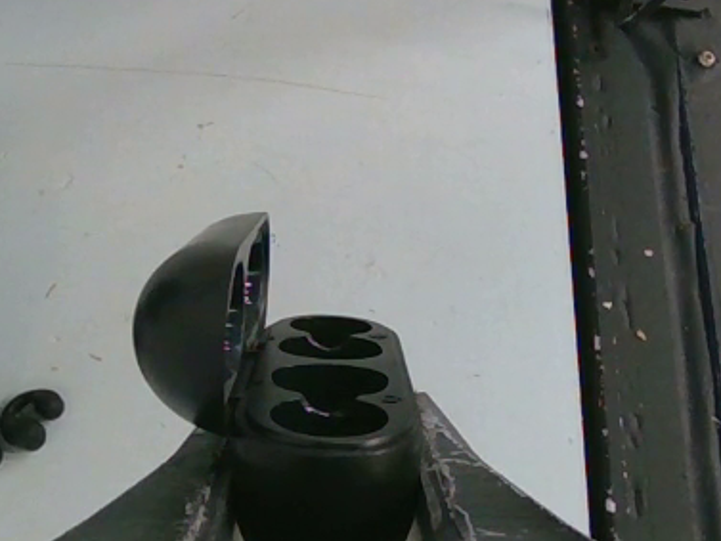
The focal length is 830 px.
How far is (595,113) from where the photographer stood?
446 millimetres

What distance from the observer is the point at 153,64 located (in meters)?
0.416

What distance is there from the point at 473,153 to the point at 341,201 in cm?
7.5

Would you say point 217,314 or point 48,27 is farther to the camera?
point 48,27

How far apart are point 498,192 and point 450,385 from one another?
0.347ft

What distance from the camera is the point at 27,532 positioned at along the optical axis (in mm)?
319

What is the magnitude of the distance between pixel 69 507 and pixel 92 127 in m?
0.179

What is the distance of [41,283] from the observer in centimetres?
36.1

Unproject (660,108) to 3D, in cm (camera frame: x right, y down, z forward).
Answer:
(16.2, -8.8, 45.3)

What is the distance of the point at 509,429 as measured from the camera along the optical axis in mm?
369

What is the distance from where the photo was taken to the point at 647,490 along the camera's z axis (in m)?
0.365

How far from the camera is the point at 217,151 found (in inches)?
15.82

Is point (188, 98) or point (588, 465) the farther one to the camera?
point (188, 98)

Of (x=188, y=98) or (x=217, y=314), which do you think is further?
(x=188, y=98)

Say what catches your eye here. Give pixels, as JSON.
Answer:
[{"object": "rounded black charging case", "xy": [326, 522]}]

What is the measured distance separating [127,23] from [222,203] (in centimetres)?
11.3

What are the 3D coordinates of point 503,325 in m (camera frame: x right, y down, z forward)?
(0.067, 0.027, 0.389)

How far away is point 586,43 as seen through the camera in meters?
0.464
